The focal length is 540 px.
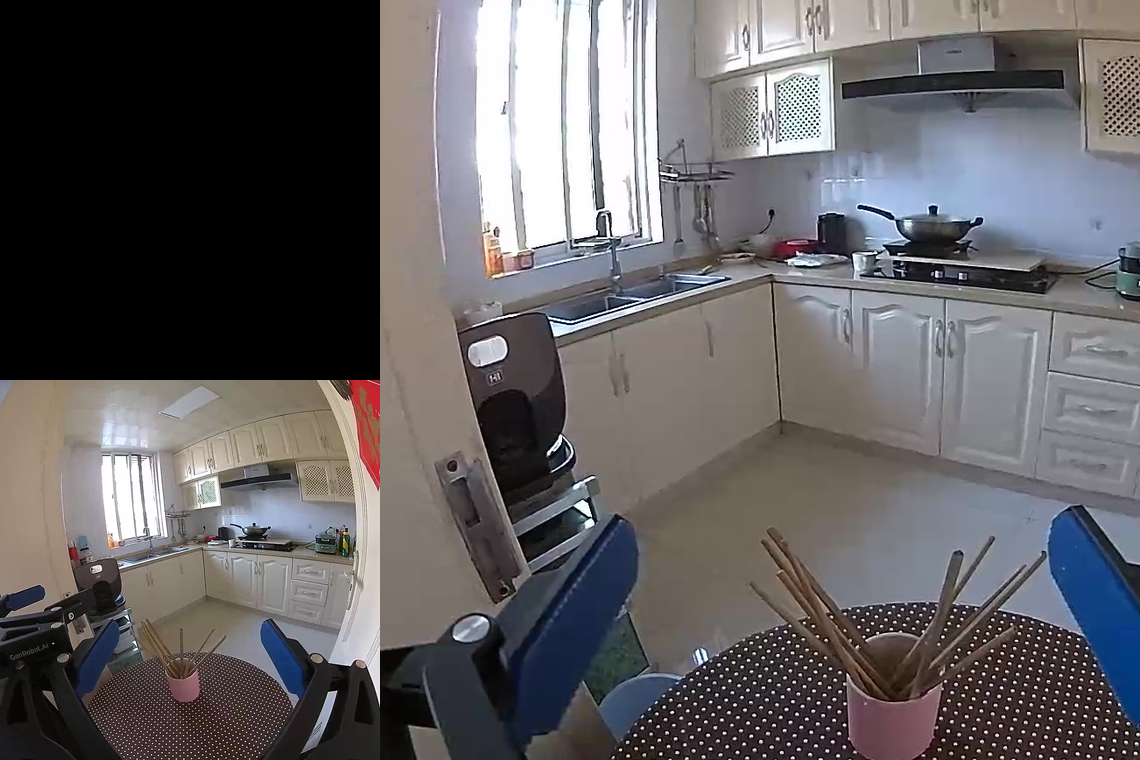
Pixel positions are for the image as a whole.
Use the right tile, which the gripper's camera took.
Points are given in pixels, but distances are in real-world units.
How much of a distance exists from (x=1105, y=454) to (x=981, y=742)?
157.7 centimetres

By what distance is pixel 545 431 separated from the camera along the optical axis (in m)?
0.89

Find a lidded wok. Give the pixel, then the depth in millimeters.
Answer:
[929,226], 2010 millimeters

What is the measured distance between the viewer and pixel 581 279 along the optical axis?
2191 millimetres

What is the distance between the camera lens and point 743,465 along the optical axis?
2.27m

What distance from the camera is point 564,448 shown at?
1.00 meters

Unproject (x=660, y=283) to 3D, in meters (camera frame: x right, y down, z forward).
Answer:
(-0.440, -0.417, 2.315)

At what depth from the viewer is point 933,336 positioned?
6.283 ft

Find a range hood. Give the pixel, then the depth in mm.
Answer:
(958, 80), 1597 mm

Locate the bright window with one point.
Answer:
(561, 115)

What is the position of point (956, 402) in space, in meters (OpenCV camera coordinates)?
(0.736, 0.086, 1.940)

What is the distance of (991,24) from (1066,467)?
1.65 metres

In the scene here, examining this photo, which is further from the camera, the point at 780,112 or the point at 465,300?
the point at 780,112

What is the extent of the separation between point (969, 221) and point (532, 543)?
6.177 feet

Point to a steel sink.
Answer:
[637,293]

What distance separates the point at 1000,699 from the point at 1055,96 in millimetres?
1882

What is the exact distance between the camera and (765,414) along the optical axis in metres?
2.44

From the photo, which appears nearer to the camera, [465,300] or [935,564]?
[935,564]

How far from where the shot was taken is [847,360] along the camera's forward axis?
220.3cm

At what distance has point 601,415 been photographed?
1.75m

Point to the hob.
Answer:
(963, 274)
